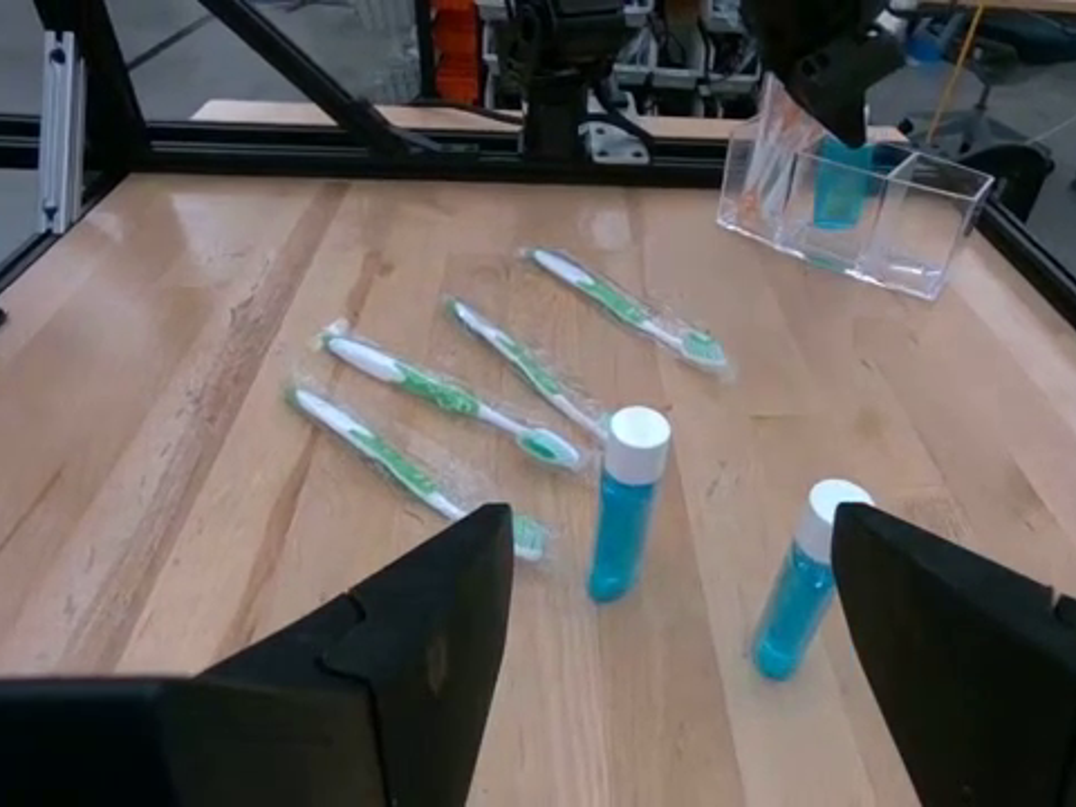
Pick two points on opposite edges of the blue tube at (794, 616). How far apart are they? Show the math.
Real span ≈ 1.9 cm
Endpoints: (768, 603), (816, 627)
Span in the image = √((816 - 768)² + (627 - 603)²) = 54 px
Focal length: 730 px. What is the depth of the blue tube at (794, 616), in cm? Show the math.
Distance from the camera = focal length · real span / span in the image = 730 · 1.9 / 54 = 25.7 cm
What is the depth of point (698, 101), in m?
2.08
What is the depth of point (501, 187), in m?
0.61
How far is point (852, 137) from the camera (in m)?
0.46
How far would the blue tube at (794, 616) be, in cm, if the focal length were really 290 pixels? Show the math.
Distance from the camera = focal length · real span / span in the image = 290 · 1.9 / 54 = 10.2 cm
